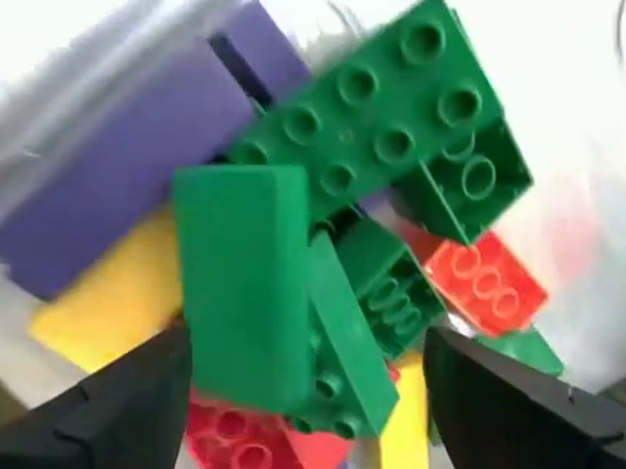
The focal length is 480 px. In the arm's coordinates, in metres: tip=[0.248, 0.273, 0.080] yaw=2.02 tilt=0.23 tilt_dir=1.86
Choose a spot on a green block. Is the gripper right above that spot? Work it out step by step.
Green block: at (238, 280)
Going straight down, the gripper lands at: (299, 318)
Gap right in the image ≈ -0.014 m
Gap up in the image ≈ 0.008 m
Image right, in the arm's axes = (cos(yaw), sin(yaw)) = (cos(2.02), sin(2.02)) = (-0.434, 0.901)
Image up, in the arm's axes = (-sin(yaw), cos(yaw)) = (-0.901, -0.434)
Move = gap right × image right + gap up × image up = -0.014 × (-0.434, 0.901) + 0.008 × (-0.901, -0.434) = (-0.001, -0.016) m
New position = tip + move = (0.248, 0.273) + (-0.001, -0.016) = (0.247, 0.257) m
Length of the move = √((-0.001)² + (-0.016)²) = 0.016 m
Lined up (within 0.02 m)? 0.016 < 0.02, so yes
